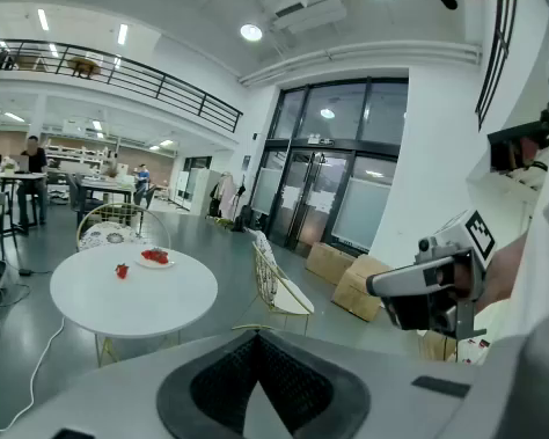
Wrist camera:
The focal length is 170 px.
- i need the depth for the surface at <194, 206>
Use feet. Return JSON.
- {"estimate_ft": 17.2}
- Which is nearer in depth, the surface at <207, 133> or the surface at <374, 337>? Return JSON.
- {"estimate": "surface at <374, 337>"}
- Given the surface at <270, 97> and the surface at <213, 314>, return the one closer to the camera. Return JSON.
- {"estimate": "surface at <213, 314>"}
- What depth would a depth sensor at the camera report for the surface at <295, 217>? Use feet. Return JSON.
- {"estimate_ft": 13.9}
